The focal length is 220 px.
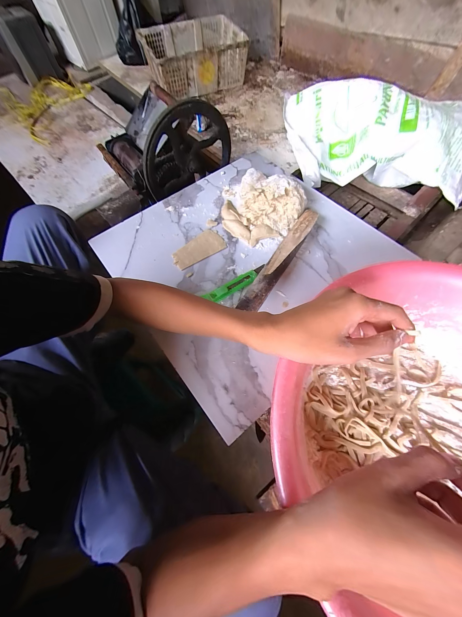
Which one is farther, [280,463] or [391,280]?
[391,280]

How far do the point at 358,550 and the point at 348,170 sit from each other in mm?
979

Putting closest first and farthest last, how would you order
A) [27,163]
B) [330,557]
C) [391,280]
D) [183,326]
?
[330,557]
[183,326]
[391,280]
[27,163]

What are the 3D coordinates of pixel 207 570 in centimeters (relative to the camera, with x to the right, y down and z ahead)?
(-2.1, 23.2, 19.2)

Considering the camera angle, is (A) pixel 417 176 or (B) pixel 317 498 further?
(A) pixel 417 176

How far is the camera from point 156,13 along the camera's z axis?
99.9 cm

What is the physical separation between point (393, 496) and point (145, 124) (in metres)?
0.868

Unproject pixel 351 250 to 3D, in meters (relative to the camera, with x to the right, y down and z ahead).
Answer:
(0.244, -0.118, 0.438)

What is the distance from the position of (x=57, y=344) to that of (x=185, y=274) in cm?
29.8

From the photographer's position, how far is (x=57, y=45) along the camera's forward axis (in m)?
1.115

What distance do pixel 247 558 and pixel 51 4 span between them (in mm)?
1950

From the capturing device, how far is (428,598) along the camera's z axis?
0.415 ft

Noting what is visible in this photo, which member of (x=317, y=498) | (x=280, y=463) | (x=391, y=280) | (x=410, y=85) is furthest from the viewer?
(x=410, y=85)

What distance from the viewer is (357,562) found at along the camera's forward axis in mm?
137

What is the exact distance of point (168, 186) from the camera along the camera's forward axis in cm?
57.3

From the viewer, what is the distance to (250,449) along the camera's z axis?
1025 mm

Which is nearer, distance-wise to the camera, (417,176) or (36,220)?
(36,220)

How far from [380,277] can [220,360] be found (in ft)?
0.869

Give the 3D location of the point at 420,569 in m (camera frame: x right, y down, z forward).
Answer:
(0.110, 0.151, 0.126)

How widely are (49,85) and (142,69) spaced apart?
0.510m

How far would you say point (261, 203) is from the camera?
0.461 meters

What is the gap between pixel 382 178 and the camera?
805mm

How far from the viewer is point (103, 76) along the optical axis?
1.171m
